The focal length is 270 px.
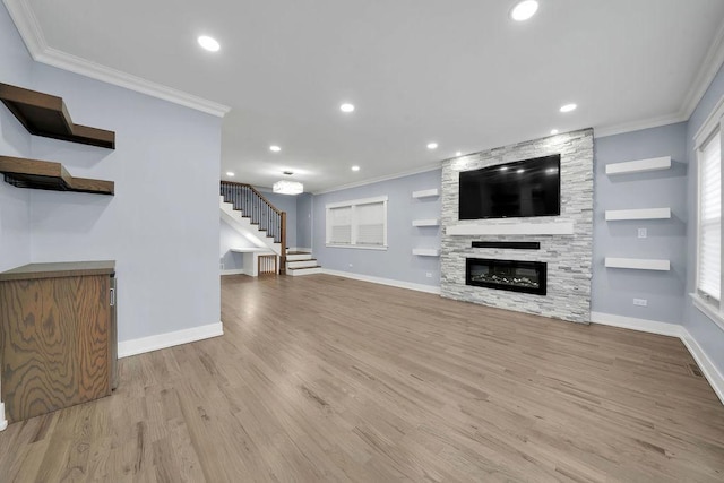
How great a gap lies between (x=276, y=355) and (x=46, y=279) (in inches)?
70.9

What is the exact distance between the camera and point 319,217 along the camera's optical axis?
366 inches

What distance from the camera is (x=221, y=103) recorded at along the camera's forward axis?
3152 mm

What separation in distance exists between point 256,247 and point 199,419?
7.76 metres

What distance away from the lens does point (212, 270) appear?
3203 mm

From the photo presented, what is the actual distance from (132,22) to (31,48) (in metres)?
1.01

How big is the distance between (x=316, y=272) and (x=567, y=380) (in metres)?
7.33

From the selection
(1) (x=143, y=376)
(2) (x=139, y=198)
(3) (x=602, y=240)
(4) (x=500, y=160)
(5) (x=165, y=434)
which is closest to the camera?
(5) (x=165, y=434)

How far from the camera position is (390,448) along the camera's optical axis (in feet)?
5.04

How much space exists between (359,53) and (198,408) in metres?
3.05

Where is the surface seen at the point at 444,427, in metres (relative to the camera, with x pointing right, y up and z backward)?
(0.53, -1.19, -1.72)

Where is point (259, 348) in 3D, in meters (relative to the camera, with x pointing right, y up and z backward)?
(-1.11, -1.16, -2.89)

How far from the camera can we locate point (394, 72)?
2588 millimetres

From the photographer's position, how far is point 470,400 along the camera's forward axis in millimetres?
2004

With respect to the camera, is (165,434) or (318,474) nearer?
(318,474)

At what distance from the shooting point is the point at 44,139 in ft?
7.43

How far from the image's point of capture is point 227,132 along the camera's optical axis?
13.6 feet

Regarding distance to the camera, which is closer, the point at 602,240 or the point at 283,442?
the point at 283,442

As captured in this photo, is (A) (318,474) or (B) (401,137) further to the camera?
(B) (401,137)

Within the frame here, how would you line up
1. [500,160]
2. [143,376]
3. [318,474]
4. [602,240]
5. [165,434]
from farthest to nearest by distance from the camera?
[500,160]
[602,240]
[143,376]
[165,434]
[318,474]

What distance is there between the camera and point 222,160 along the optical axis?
5.59 m

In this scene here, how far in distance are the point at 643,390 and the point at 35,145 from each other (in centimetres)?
538

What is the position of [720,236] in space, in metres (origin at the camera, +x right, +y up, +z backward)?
(3.14, 0.04, -2.34)
